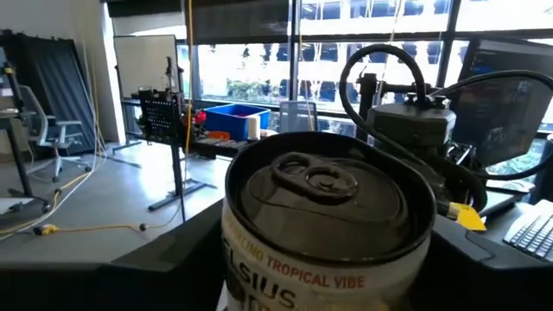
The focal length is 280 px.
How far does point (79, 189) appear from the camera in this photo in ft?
10.567

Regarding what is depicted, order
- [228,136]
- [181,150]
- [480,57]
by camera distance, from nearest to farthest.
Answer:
[480,57] → [228,136] → [181,150]

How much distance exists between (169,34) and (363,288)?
4.223 m

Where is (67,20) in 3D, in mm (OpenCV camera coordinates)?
(-3159, -2069, 4140)

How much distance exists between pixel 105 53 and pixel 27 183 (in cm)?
228.9

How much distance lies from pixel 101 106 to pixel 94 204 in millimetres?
2327

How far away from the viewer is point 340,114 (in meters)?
3.281

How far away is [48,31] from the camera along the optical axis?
3.970m

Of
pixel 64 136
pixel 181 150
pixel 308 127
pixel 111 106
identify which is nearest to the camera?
pixel 181 150

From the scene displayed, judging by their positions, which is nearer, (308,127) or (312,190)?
(312,190)

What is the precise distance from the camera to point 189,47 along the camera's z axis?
362.7 centimetres

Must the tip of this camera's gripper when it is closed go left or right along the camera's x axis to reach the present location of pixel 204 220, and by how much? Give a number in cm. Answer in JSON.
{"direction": "left", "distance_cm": 3.2}

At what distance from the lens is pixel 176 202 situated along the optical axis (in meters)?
2.971

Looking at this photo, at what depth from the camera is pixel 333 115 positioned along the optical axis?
10.877 feet

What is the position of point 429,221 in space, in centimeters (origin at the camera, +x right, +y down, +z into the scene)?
(3.8, 1.6, 7.1)

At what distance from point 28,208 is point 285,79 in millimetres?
3044

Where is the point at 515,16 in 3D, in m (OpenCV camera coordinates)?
(2.043, -1.224, 2.394)

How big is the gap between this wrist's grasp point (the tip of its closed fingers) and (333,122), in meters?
3.319

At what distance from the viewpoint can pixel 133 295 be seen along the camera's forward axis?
0.147ft

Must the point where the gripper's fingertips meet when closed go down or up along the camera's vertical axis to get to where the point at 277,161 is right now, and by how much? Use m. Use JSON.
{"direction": "up", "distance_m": 0.018}

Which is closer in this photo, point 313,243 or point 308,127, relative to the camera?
point 313,243

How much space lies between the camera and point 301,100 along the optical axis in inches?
130.18

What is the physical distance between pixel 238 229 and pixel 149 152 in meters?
4.919

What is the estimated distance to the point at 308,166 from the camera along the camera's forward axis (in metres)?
0.085

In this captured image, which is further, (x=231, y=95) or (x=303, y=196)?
(x=231, y=95)

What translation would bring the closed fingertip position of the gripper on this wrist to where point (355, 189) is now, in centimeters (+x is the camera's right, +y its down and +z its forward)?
(1.1, -1.0, -3.2)

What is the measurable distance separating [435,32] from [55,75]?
4.895 metres
